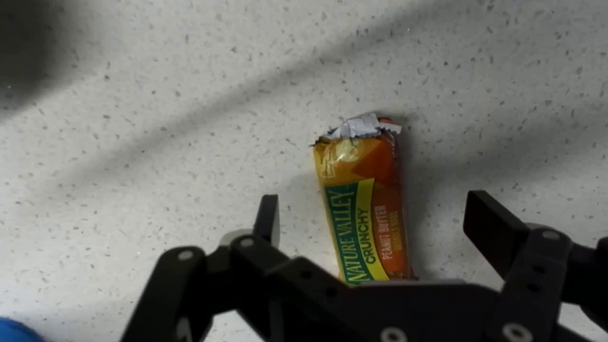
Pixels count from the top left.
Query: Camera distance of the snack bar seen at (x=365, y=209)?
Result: 17.4 centimeters.
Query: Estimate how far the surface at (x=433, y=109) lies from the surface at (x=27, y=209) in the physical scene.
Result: 23.3 centimeters.
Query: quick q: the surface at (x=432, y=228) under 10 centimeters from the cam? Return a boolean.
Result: False
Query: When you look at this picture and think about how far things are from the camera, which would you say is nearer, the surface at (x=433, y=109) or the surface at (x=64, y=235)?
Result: The surface at (x=433, y=109).
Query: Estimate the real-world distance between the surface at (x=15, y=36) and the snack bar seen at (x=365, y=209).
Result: 18.2 centimeters.
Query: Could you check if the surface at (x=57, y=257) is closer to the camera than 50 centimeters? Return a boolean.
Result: True
